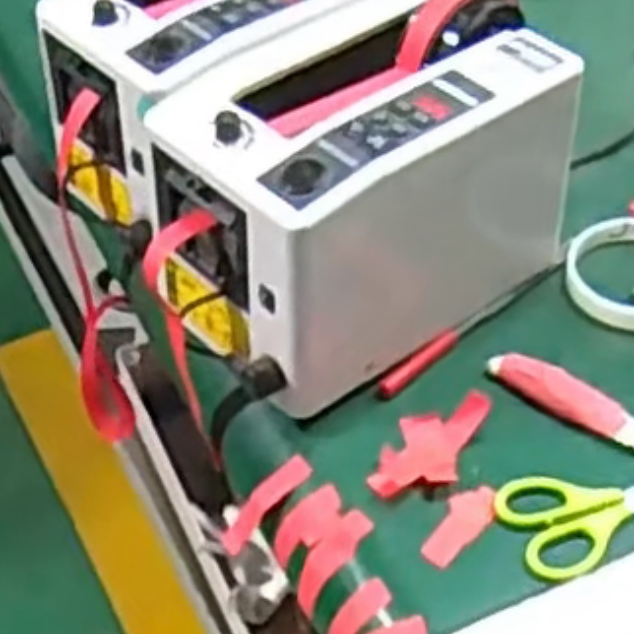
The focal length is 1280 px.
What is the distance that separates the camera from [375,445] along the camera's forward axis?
27.08 inches

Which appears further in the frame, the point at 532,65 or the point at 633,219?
the point at 633,219

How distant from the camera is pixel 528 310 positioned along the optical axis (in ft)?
2.522

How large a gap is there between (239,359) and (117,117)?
6.54 inches

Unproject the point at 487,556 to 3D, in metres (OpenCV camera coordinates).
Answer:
(0.085, 0.119, 0.644)

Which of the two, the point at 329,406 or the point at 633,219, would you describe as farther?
the point at 633,219

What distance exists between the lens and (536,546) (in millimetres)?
646

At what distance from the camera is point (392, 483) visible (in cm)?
67.0

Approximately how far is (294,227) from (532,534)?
19.7 centimetres

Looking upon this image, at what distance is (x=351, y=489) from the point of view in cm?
67.3

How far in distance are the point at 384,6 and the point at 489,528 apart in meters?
0.303

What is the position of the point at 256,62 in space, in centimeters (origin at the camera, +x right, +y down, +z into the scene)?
(-3.3, -14.1, 71.0)

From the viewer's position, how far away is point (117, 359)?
3.627ft

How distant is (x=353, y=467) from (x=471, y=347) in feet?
0.371

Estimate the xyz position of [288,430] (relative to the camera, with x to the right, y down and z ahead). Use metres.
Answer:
(-0.016, 0.063, 0.708)

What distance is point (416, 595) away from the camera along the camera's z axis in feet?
2.066

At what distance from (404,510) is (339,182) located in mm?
173

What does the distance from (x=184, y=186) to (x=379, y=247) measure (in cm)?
12.1

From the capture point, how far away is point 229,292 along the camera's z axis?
686 millimetres

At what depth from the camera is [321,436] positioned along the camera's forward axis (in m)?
0.699

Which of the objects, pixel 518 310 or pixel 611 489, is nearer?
pixel 611 489
